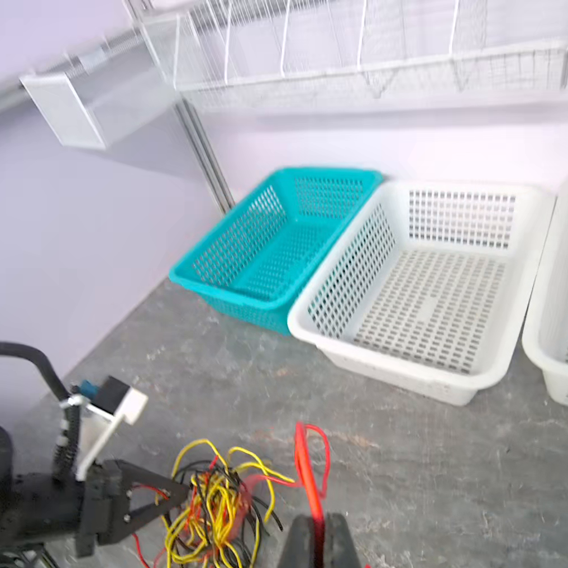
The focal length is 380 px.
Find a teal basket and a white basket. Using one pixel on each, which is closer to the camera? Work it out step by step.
Teal basket: at (248, 268), depth ≈ 76.6 cm
White basket: at (411, 303), depth ≈ 58.4 cm
Compare the depths: 58.4 < 76.6
Closer to the camera: white basket
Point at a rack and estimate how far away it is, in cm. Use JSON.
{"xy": [244, 54], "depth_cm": 69.1}
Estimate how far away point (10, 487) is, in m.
0.289
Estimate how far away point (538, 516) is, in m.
0.370
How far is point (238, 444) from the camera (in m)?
0.512
